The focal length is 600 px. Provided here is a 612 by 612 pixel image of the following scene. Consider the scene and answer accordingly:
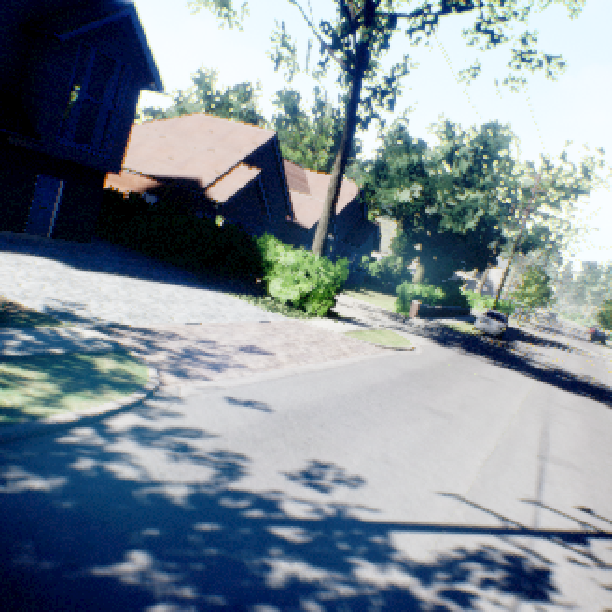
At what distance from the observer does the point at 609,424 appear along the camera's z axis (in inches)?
758

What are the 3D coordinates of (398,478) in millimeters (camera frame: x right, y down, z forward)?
(1401, 2589, 8893)

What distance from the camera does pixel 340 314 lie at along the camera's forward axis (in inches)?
1054

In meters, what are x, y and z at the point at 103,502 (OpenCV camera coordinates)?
(-2.00, 1.96, 6.01)

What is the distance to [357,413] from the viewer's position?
11.7 m

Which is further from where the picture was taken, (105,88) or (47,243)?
(105,88)

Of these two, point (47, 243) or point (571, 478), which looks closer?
point (571, 478)

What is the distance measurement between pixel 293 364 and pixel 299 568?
8390 millimetres

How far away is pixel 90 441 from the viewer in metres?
7.29

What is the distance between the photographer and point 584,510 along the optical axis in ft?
32.6

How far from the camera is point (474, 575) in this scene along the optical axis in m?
6.66

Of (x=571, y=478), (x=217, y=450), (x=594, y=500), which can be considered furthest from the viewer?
(x=571, y=478)

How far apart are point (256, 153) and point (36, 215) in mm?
14180

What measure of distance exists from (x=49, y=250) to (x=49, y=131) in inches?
159

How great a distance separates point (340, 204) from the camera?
1793 inches

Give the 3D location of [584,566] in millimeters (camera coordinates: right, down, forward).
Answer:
(3702, 3444, 7737)

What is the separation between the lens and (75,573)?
486 cm

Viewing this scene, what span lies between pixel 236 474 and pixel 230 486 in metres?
0.35

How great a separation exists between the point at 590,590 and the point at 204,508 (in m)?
4.76

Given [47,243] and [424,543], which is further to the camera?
[47,243]

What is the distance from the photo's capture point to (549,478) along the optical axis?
11.2m

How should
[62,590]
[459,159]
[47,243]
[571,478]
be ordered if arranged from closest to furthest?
[62,590] < [571,478] < [47,243] < [459,159]

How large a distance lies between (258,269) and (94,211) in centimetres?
709
